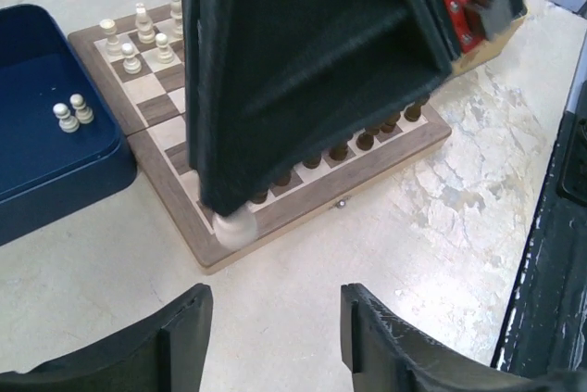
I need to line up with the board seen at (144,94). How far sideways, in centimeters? 14.1 cm to the left.
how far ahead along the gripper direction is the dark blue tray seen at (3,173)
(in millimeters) 188 mm.
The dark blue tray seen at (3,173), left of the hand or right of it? Left.
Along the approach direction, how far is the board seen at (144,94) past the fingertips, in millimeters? 264 mm.
